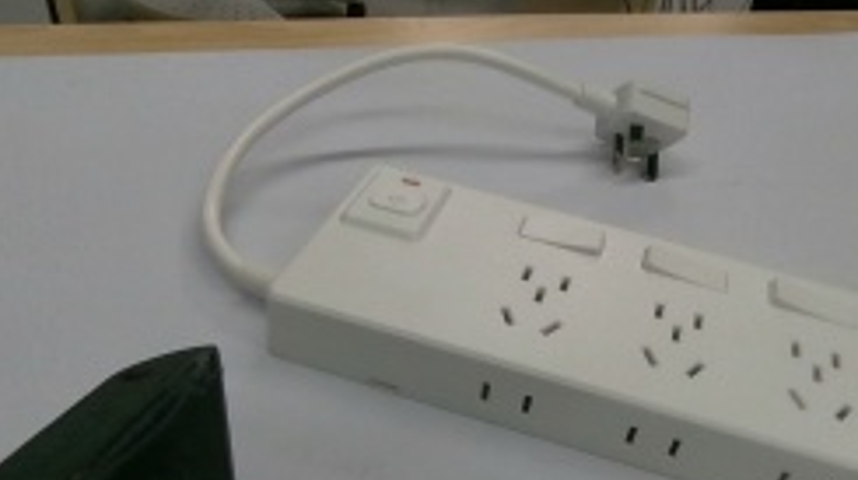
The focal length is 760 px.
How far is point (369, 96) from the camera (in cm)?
38.3
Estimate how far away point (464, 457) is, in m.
0.22
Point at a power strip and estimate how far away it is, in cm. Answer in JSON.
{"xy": [698, 366], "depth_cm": 22.7}
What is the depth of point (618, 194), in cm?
34.4
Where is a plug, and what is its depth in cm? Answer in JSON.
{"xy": [642, 124], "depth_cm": 34.6}
